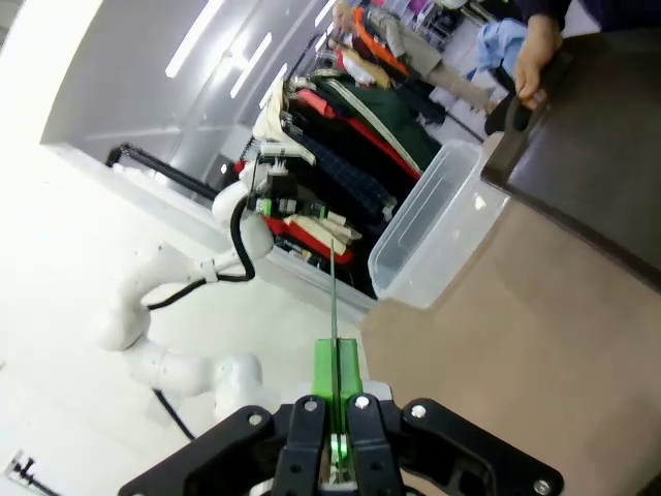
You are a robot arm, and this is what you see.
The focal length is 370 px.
When the spot at (428, 245) and the spot at (224, 147) are compared by camera distance, the farther is the spot at (224, 147).
Relative to the camera, the spot at (525, 76) is deeper than the spot at (209, 440) by 14.6in.
From the camera, the spot at (214, 14) is more distant than the spot at (480, 374) by 89.9in.
The estimated depth of the spot at (224, 13) from the camera is 115.6in.
A string stretched from the spot at (224, 147) to the spot at (480, 374) would measure 268.3in.
